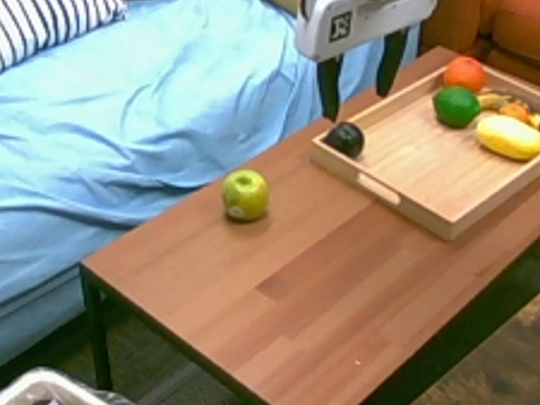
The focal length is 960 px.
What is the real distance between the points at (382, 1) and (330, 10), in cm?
8.7
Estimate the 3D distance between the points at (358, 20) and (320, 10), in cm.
6.5
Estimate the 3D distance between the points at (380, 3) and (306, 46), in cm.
10.6
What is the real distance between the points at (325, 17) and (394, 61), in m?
0.17
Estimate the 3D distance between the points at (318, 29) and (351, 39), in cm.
6.0
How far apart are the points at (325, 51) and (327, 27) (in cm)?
2.9
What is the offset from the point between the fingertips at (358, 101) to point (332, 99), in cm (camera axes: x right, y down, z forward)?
-3.5, 0.0, -4.8
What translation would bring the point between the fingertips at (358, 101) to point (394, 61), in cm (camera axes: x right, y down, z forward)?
4.2, -4.8, -0.7
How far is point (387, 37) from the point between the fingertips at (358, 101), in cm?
8.4
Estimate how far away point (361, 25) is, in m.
1.06
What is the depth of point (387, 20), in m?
1.08
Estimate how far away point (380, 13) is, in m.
1.07
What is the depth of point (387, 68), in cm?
115.0
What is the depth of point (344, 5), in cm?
102.2
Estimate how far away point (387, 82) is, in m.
1.16
